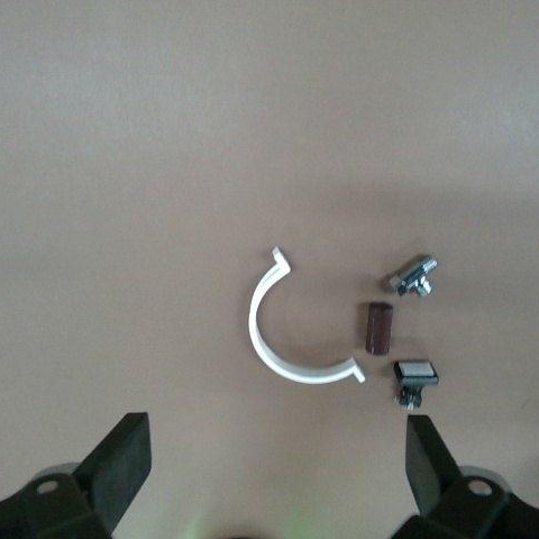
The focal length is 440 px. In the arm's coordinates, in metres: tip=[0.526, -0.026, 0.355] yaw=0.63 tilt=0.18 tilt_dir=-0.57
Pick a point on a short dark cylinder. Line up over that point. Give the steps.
Short dark cylinder: at (381, 311)
Spot straight below the gripper: (276, 251)
Offset right in the picture ≈ 0.122 m
Offset up in the picture ≈ -0.075 m
Picture right, in the arm's axes = (cos(yaw), sin(yaw)) = (cos(0.63), sin(0.63)) = (0.808, 0.589)
Picture up, in the arm's axes = (-sin(yaw), cos(yaw)) = (-0.589, 0.808)
Move = offset right × picture right + offset up × picture up = 0.122 × (0.808, 0.589) + (-0.075) × (-0.589, 0.808) = (0.143, 0.011) m
Target = tip + move = (0.526, -0.026) + (0.143, 0.011) = (0.669, -0.015) m
Length of the move = √(0.143² + 0.011²) = 0.143 m
Lined up before the move (within 0.02 m)? 0.143 ≥ 0.02, so no
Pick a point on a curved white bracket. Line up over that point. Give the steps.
Curved white bracket: at (295, 373)
Spot straight below the gripper: (276, 251)
Offset right in the picture ≈ 0.019 m
Offset up in the picture ≈ -0.155 m
Picture right, in the arm's axes = (cos(yaw), sin(yaw)) = (cos(0.63), sin(0.63)) = (0.808, 0.589)
Picture up, in the arm's axes = (-sin(yaw), cos(yaw)) = (-0.589, 0.808)
Move = offset right × picture right + offset up × picture up = 0.019 × (0.808, 0.589) + (-0.155) × (-0.589, 0.808) = (0.107, -0.114) m
Target = tip + move = (0.526, -0.026) + (0.107, -0.114) = (0.633, -0.140) m
Length of the move = √(0.107² + (-0.114)²) = 0.156 m
Lined up before the move (within 0.02 m)? 0.156 ≥ 0.02, so no
